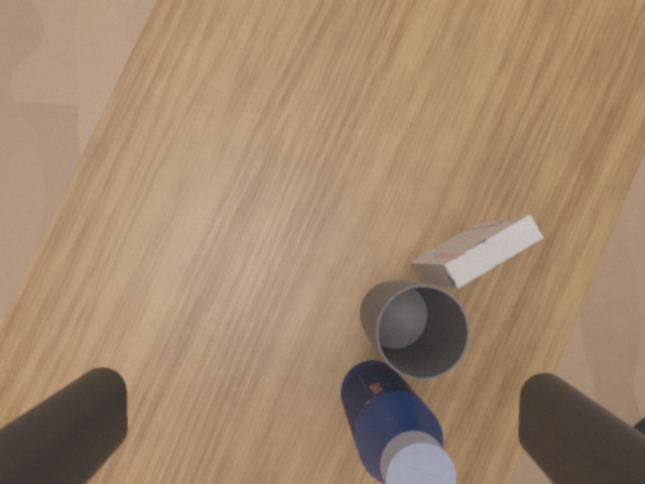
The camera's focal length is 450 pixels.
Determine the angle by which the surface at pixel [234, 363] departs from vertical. 90 deg
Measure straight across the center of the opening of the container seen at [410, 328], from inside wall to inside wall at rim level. 4.8 centimeters
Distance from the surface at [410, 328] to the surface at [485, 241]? 9.2 centimeters
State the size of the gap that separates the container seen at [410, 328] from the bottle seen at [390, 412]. 0.8 centimeters
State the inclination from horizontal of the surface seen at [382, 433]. 69 deg
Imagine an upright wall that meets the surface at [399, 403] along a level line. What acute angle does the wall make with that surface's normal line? 71 deg
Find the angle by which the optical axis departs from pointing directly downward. 4 deg
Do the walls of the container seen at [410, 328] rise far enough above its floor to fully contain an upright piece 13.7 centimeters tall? no
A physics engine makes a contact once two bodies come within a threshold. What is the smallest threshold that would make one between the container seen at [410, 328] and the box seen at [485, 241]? 0.5 centimeters
